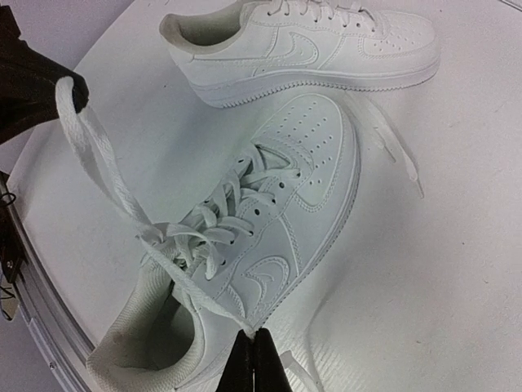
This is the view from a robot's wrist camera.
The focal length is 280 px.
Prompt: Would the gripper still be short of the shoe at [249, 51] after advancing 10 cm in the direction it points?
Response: yes

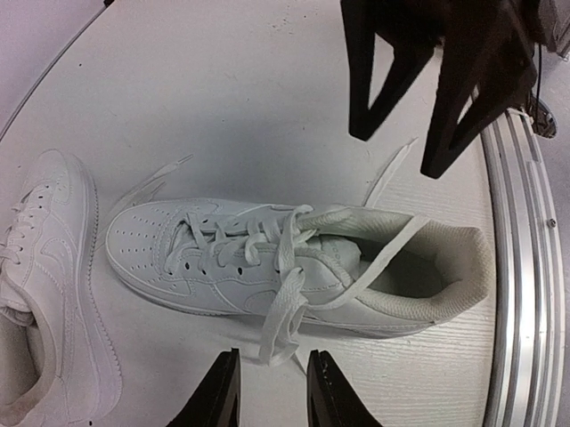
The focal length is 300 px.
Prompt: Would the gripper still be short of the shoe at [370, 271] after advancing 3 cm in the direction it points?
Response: yes

